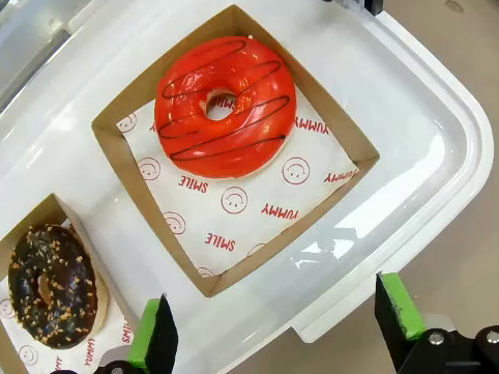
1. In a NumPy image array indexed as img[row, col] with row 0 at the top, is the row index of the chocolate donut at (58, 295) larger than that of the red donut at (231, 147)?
Yes
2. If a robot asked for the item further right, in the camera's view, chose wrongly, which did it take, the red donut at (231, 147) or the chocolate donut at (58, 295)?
The chocolate donut
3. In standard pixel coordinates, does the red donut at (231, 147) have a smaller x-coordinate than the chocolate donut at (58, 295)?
No
